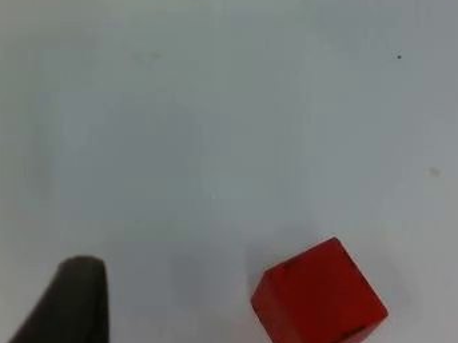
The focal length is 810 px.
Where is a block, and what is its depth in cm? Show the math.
Location: (319, 306)
Edge pixels: (267, 333), (363, 275)
Size in pixels = sqrt((363 - 267)^2 + (333 - 275)^2) = 112 px
Physical size ≈ 6.6 cm
Depth = focal length * physical size / size in pixels = 810 * 6.6 / 112 = 47.7 cm
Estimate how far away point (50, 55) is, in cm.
58.8
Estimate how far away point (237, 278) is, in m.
0.50
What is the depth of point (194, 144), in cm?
55.3
